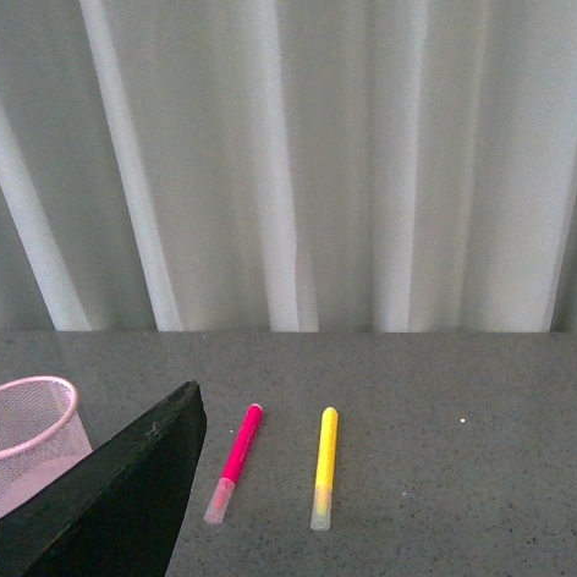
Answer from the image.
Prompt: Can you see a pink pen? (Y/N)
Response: Y.

